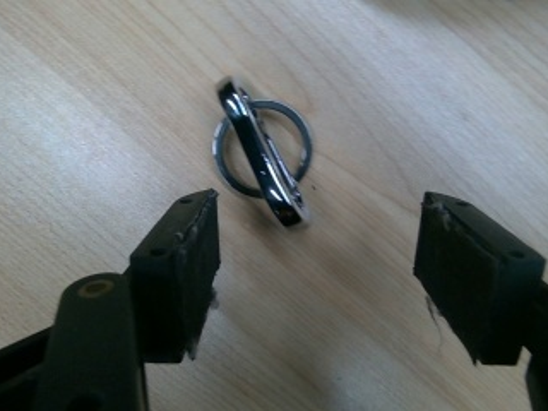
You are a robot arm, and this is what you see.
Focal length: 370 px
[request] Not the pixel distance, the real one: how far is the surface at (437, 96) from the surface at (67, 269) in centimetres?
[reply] approximately 13.0 cm
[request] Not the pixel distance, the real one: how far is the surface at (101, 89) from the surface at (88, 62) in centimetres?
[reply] approximately 0.9 cm
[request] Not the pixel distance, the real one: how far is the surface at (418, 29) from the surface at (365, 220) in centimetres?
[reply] approximately 6.2 cm
